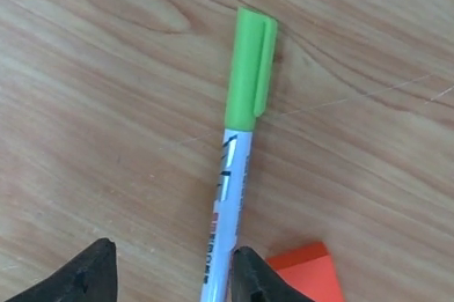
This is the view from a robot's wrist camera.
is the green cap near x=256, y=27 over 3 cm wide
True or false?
false
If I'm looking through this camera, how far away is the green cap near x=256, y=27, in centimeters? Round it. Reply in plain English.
The camera is 17 cm from the green cap near x=256, y=27.
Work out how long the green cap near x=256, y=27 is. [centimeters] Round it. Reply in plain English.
4 cm end to end.
